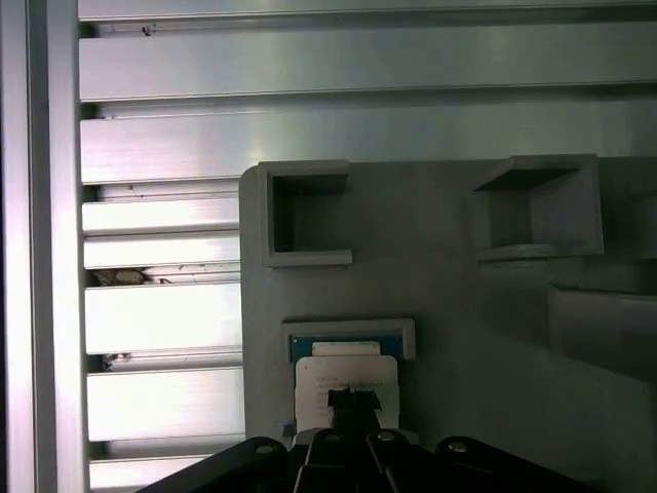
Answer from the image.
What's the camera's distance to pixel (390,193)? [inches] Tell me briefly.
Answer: Pixel (390,193) lies at roughly 7.4 in from the camera.
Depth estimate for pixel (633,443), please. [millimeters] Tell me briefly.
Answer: The estimated depth of pixel (633,443) from the camera is 187 mm.
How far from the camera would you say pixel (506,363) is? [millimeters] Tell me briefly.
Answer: In camera coordinates, pixel (506,363) has a depth of 186 mm.
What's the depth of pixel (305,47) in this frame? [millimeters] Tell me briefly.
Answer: From the viewpoint of this photo, pixel (305,47) is 195 mm away.
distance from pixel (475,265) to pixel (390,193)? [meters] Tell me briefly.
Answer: Taking depth into account, pixel (475,265) and pixel (390,193) are 0.051 m apart.
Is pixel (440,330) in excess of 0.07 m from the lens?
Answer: yes
